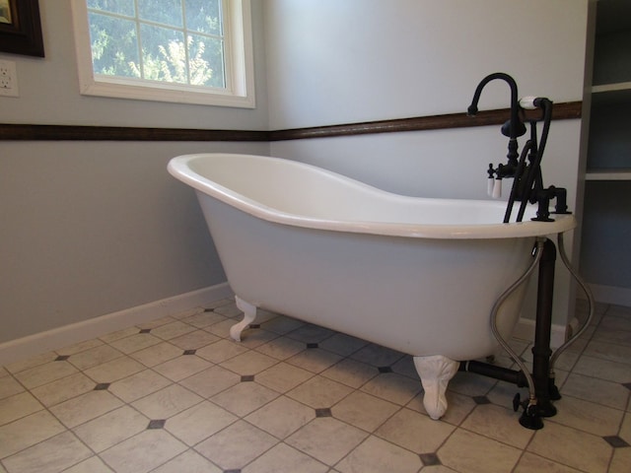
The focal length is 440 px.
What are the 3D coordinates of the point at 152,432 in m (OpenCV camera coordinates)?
(-0.48, 0.57, 1.29)

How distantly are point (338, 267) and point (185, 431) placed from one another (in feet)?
2.17

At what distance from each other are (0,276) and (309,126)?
5.32 feet

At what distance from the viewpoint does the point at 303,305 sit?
1.60m

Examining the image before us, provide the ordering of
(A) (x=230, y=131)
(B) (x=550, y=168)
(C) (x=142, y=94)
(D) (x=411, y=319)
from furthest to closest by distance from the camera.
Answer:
(A) (x=230, y=131) → (C) (x=142, y=94) → (B) (x=550, y=168) → (D) (x=411, y=319)

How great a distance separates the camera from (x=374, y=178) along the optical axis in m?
2.23

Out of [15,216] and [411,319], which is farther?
[15,216]

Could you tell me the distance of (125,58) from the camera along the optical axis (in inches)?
82.9

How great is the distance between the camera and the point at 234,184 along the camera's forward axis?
214 cm

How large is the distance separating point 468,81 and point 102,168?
163cm

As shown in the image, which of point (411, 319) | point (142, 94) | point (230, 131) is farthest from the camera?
point (230, 131)

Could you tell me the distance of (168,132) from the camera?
216cm

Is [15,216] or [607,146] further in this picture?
[607,146]

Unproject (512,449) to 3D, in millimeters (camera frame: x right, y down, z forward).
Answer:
(519, 563, 1164)

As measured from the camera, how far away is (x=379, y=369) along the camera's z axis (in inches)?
64.1

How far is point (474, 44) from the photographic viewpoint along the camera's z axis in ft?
5.98

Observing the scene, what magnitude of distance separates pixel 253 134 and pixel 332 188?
769mm

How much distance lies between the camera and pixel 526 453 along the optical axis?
1.15 metres

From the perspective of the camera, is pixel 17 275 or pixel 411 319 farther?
pixel 17 275

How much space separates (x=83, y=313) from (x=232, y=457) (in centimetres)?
115

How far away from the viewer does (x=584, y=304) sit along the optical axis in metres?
2.20

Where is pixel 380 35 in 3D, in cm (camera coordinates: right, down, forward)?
(31, -95, 210)

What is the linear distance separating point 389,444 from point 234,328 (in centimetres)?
91
